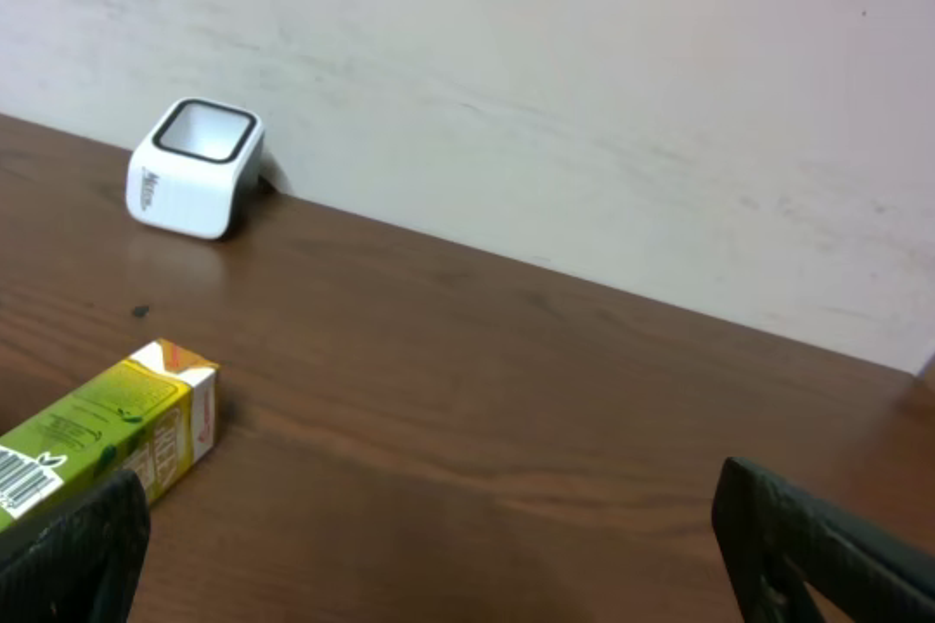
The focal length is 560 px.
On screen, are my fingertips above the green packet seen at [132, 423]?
No.

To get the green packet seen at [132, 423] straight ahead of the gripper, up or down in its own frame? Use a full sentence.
To aim directly at the green packet seen at [132, 423], the end effector must shift, in its own frame, down.

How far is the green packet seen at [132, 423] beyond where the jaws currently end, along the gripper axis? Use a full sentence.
The fingertips would draw even with the green packet seen at [132, 423] after a forward move of 11.8 centimetres.

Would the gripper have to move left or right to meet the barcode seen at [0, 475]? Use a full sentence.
To reach the barcode seen at [0, 475], the hand has to go left.

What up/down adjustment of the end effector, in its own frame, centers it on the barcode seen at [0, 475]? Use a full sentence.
In the gripper's own frame, the vertical correction needed to align with the barcode seen at [0, 475] is 6.4 centimetres down.

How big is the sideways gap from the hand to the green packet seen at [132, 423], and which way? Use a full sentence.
Seen from the wrist camera, the green packet seen at [132, 423] is offset from the fingertips by 12.0 centimetres left.

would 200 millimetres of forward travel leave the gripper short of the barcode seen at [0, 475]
No

